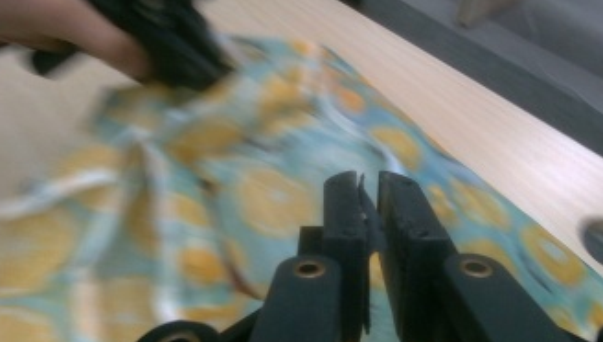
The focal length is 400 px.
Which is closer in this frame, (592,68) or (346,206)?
(346,206)

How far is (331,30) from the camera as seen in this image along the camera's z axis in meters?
0.478

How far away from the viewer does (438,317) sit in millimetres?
69

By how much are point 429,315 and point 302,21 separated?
1.542 ft

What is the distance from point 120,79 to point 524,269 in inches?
15.86

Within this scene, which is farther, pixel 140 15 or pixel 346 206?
pixel 140 15

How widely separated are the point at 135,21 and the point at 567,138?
370 mm

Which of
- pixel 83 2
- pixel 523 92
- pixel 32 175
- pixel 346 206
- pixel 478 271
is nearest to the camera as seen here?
pixel 478 271

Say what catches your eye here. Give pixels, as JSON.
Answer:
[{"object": "bag", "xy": [263, 195]}]

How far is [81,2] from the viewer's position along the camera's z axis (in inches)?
8.72

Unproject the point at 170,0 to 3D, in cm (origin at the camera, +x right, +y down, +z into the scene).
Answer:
(-7.6, -9.9, 23.9)

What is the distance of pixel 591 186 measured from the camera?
1.058ft

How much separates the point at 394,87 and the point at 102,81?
0.297m

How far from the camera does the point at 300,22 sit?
48.7 centimetres

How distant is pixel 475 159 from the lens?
345mm

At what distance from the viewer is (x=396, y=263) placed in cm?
7.9

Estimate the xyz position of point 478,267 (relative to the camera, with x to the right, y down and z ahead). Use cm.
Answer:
(3.1, 1.7, 6.6)

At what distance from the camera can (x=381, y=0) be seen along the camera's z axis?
1852 millimetres
